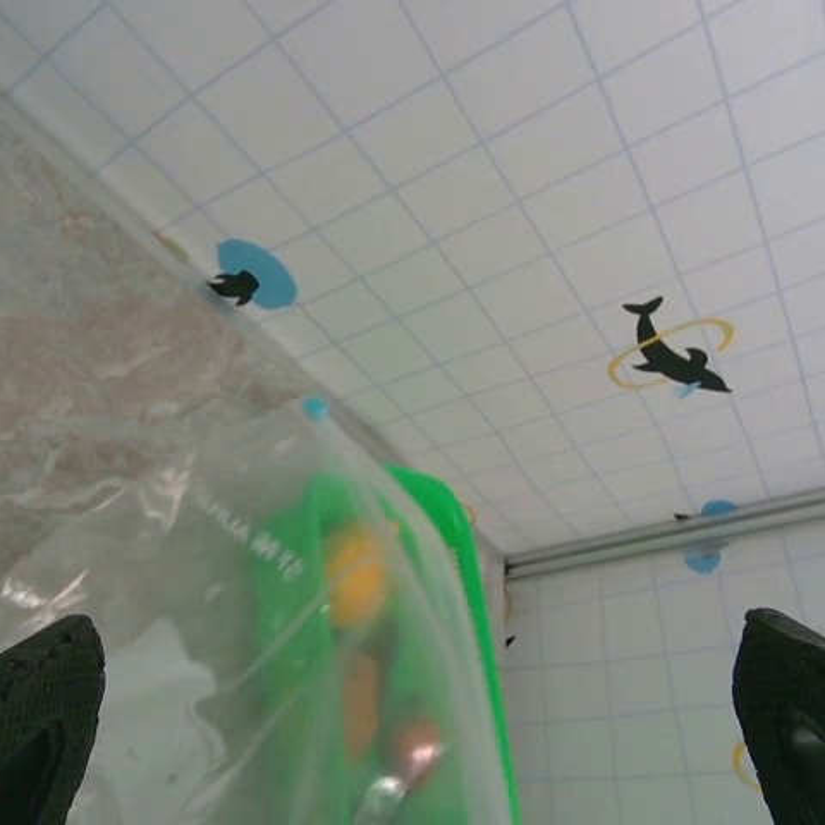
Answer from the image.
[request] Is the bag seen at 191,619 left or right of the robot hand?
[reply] Left.
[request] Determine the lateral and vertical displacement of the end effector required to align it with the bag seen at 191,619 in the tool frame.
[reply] 15.4 cm to the left; 26.5 cm down.
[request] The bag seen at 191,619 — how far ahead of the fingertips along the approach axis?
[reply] 27.7 cm.
